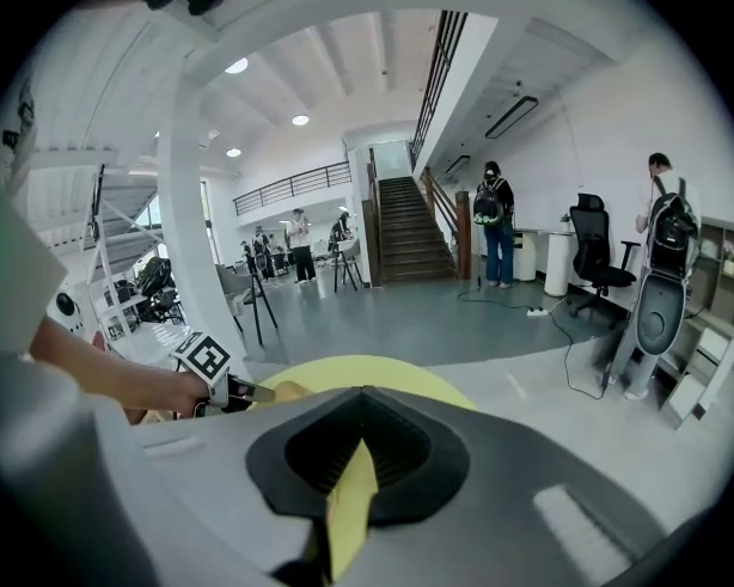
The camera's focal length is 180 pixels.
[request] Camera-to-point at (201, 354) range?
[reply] Looks like 0.21 meters.
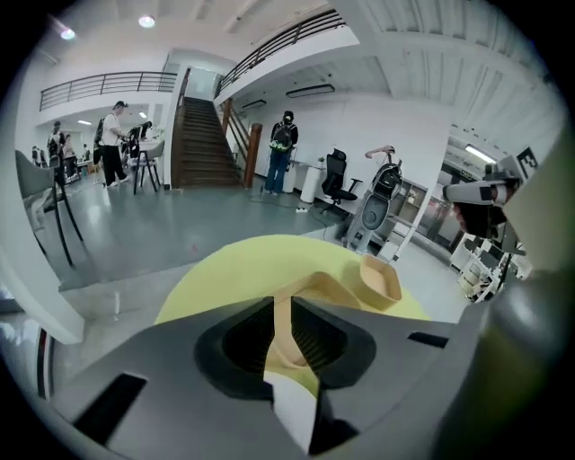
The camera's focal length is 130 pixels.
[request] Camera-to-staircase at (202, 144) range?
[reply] Looks like 2.42 meters.
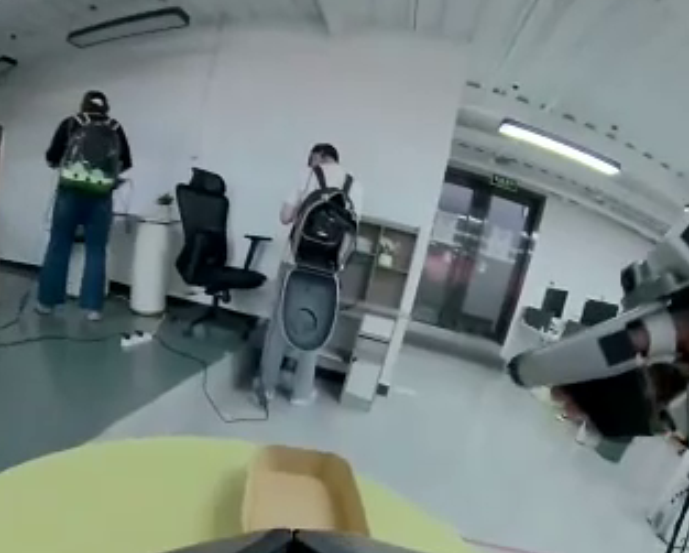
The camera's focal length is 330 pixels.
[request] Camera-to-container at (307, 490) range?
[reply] Looks like 0.33 meters.
